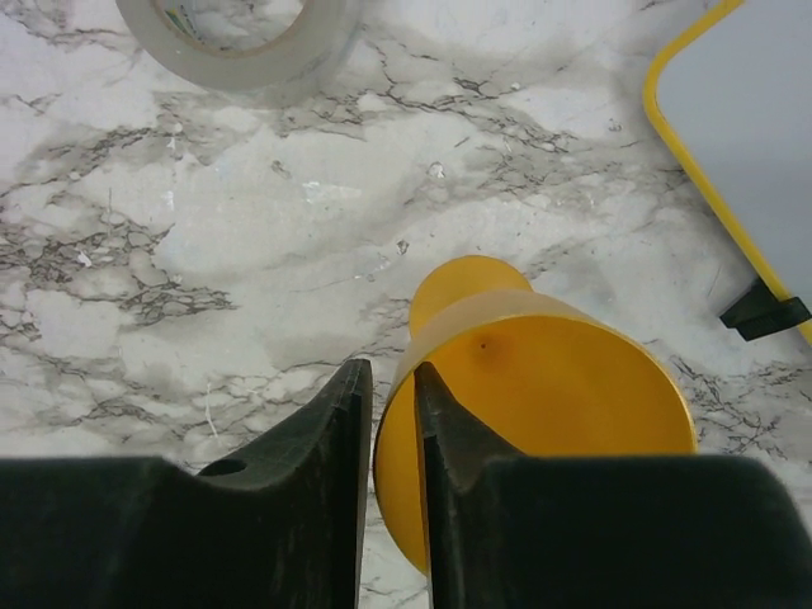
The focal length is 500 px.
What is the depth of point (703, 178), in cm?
24.5
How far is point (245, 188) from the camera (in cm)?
27.7
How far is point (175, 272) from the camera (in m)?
0.287
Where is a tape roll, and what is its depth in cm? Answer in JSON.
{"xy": [283, 70], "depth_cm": 22.6}
